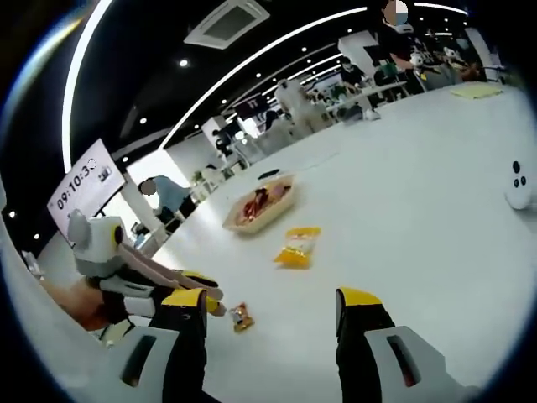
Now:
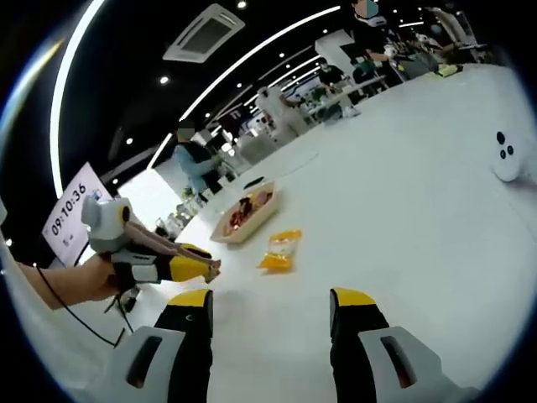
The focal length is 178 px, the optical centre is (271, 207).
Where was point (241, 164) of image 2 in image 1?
[254, 153]
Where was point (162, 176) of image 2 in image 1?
[172, 158]
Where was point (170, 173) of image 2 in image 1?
[181, 155]
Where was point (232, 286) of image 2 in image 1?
[245, 277]
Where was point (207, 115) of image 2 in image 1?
[224, 101]
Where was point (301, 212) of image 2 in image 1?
[320, 210]
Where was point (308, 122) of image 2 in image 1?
[325, 119]
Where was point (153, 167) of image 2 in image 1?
[165, 148]
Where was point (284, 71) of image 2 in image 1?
[305, 66]
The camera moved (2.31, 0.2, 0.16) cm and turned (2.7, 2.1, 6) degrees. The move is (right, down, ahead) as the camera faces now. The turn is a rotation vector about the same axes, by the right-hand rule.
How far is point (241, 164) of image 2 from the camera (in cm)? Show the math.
Same point in image 1: (254, 153)
Lens distortion: small
With the camera's turn undone = (254, 153) rotated by (-2.7, -2.1, -6) degrees = (243, 164)
Parallax in x = 243 - 241 = 2 px, too small to triangulate
Depth ≈ 244.1 cm
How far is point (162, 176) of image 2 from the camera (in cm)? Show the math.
Same point in image 1: (172, 158)
Lens distortion: too large to triangulate
Depth ≈ 477.1 cm
